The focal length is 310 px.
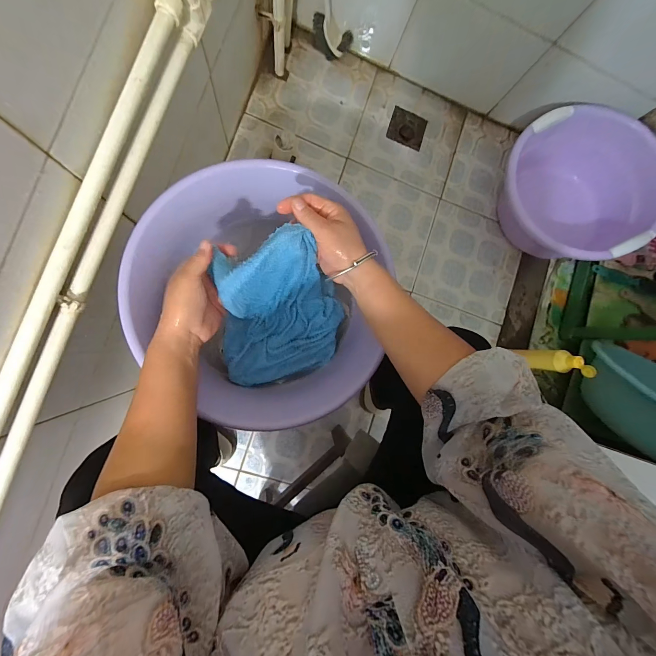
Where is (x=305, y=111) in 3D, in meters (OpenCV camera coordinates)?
(-0.062, -0.599, 0.856)

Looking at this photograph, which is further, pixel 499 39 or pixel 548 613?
pixel 499 39

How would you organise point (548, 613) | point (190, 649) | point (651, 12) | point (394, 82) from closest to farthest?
point (548, 613) < point (190, 649) < point (651, 12) < point (394, 82)

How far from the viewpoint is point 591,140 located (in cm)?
86.4

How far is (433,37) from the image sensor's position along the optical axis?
0.838 meters

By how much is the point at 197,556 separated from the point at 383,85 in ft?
3.753

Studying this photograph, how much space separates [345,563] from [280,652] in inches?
2.76

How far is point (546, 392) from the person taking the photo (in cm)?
95.8

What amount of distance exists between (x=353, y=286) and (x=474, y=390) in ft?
0.573

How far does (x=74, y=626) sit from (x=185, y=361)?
21.5 cm

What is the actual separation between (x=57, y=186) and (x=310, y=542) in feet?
1.521

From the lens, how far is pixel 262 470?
812 mm

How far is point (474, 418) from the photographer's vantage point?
304 millimetres

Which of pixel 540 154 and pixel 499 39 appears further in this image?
pixel 540 154

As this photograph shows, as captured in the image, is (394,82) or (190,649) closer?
(190,649)

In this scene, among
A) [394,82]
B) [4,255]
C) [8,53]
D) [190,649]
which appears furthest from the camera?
[394,82]

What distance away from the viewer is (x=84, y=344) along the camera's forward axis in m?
0.522

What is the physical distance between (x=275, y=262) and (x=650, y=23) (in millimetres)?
957

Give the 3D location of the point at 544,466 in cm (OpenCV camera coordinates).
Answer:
(17.6, 11.3, 25.1)

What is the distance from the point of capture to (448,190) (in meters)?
0.924

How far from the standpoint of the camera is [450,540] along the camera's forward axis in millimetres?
251

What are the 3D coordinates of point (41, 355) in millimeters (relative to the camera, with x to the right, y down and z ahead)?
(-352, 33, 379)

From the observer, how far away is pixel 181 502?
0.282 meters
